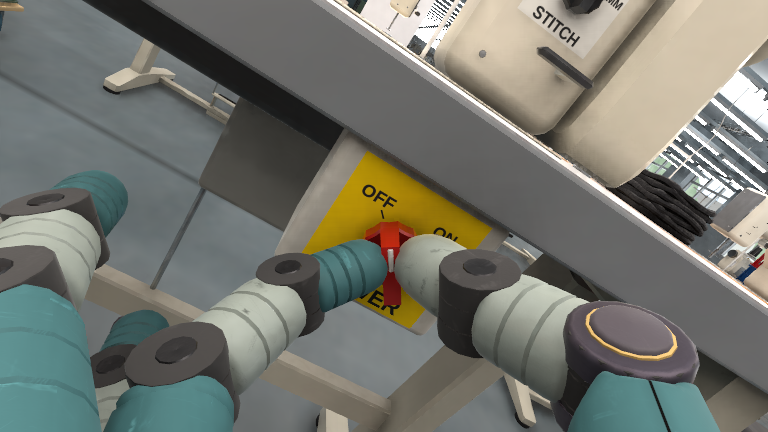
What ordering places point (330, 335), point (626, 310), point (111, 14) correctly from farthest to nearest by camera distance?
point (330, 335), point (111, 14), point (626, 310)

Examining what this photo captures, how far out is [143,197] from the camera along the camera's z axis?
1.250 m

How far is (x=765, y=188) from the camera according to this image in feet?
25.099

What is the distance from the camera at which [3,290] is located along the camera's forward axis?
0.093 meters

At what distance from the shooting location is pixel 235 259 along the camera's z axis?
49.64 inches

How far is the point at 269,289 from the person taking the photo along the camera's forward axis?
158mm

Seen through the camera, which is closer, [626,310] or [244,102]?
[626,310]

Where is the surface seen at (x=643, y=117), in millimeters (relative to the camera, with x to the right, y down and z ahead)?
(230, -87, 375)

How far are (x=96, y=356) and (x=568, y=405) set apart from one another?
186 millimetres

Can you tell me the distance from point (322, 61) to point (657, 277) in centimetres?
19.8

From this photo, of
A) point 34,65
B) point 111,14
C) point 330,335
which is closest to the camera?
point 111,14

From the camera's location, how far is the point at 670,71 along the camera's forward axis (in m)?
0.359

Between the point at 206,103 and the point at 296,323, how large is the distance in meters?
2.099

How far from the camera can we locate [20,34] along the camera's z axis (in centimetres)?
161.9

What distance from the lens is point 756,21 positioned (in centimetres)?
34.4

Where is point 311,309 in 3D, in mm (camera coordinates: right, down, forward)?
(-29, 38, 171)

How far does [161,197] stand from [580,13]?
1.277m

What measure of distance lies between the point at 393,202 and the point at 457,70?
223 mm

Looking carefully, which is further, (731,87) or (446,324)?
(731,87)

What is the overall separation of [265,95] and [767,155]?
1123.9 centimetres

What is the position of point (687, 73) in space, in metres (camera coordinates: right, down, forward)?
(0.258, -0.121, 0.360)

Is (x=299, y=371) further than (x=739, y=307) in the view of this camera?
Yes

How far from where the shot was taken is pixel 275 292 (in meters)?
0.156
